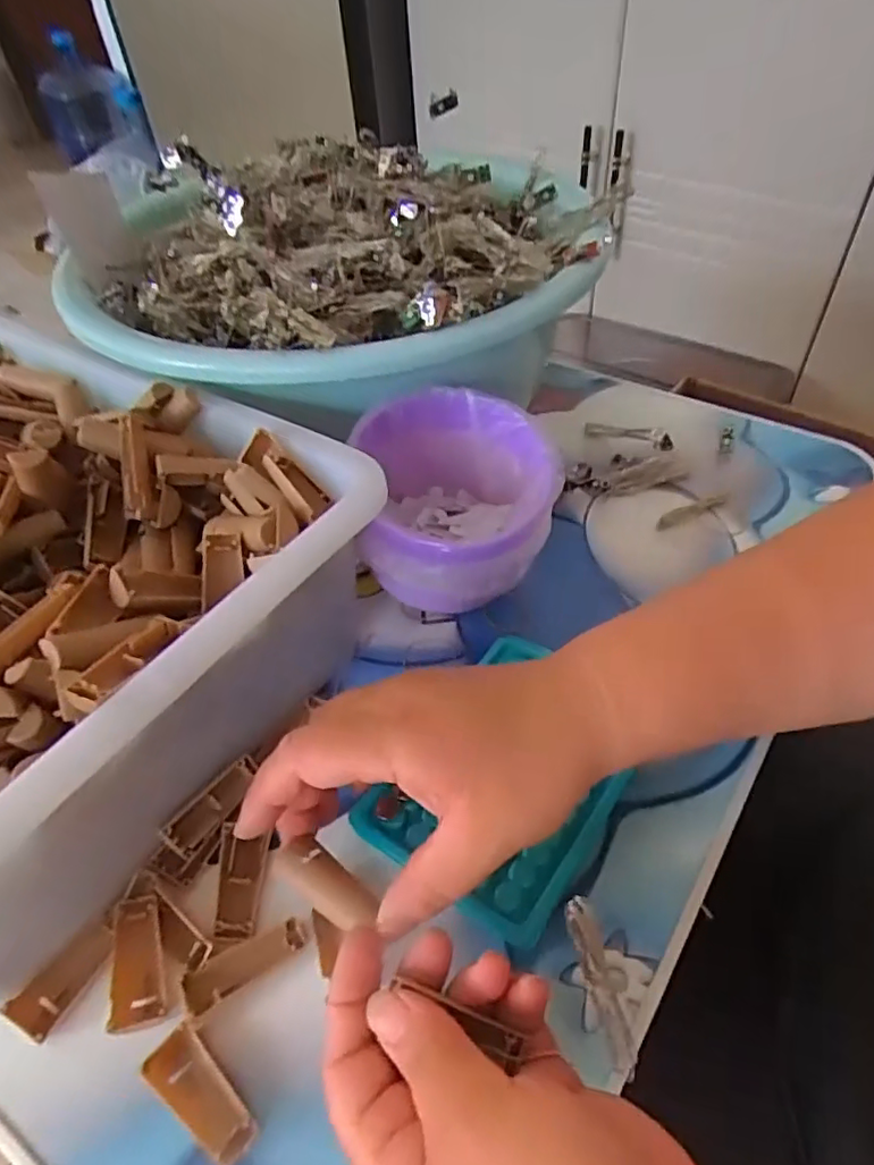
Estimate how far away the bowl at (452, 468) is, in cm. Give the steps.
Edges: (456, 388), (456, 616)
True span ≈ 13.0 cm
Span in pixels = 616 - 388 = 228 px
Focal length ≈ 670 px
Depth = focal length · true span / span in pixels = 670 · 13.0 / 228 = 38.2 cm
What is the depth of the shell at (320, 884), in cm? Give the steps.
Edges: (283, 846), (369, 926)
True span ≈ 4.6 cm
Span in pixels = √((369 - 283)² + (926 - 846)²) = 117 px
Depth = focal length · true span / span in pixels = 670 · 4.6 / 117 = 26.3 cm
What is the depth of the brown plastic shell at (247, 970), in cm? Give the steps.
Edges: (184, 1001), (303, 924)
True span ≈ 5.9 cm
Span in pixels = √((303 - 184)² + (1001 - 924)²) = 142 px
Depth = focal length · true span / span in pixels = 670 · 5.9 / 142 = 27.8 cm
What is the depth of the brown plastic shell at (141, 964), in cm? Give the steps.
Edges: (138, 897), (137, 1030)
True span ≈ 5.5 cm
Span in pixels = √((138 - 137)² + (1030 - 897)²) = 133 px
Depth = focal length · true span / span in pixels = 670 · 5.5 / 133 = 27.7 cm
